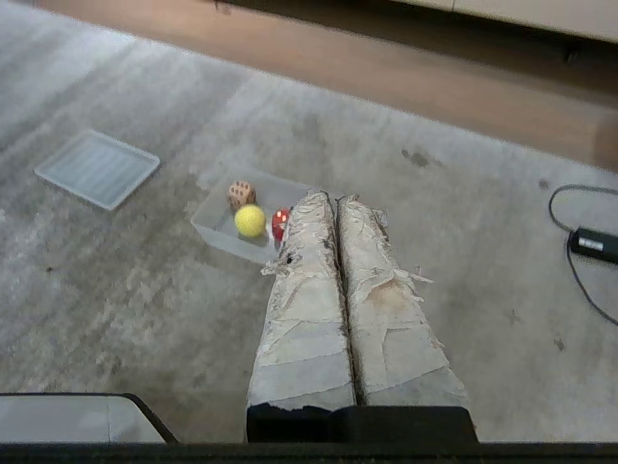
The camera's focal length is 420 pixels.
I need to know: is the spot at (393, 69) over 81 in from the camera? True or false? False.
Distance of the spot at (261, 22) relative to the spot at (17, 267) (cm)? Somewhere around 108.6 cm.
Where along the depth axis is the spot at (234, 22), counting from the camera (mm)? I'd estimate 1437 mm.
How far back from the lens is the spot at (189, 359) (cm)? 73.1 cm from the camera.
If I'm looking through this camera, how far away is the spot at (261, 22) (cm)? 143.5 cm, roughly.
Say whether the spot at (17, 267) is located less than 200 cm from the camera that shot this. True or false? True.
